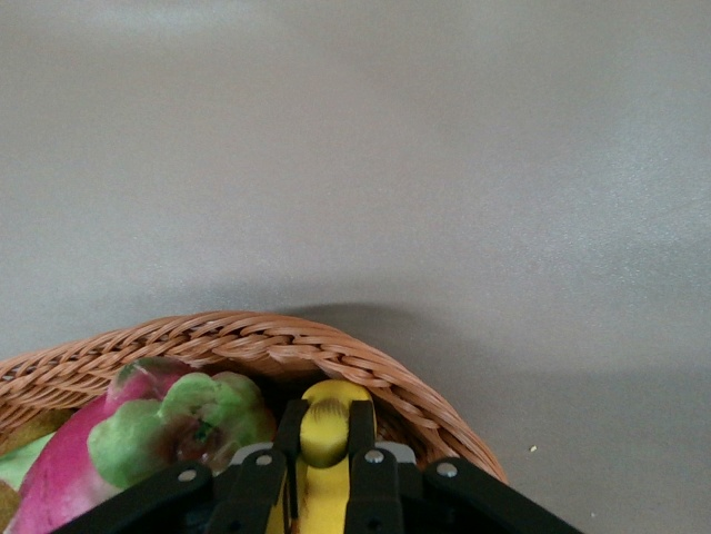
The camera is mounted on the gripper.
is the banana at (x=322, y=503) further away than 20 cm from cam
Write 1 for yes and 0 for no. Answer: 0
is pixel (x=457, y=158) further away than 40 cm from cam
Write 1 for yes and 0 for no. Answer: 0
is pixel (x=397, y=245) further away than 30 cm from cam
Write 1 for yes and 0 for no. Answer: 0
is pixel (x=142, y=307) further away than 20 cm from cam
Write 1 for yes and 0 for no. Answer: 1
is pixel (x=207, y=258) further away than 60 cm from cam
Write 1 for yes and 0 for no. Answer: 0
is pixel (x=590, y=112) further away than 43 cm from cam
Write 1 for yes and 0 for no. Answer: 0
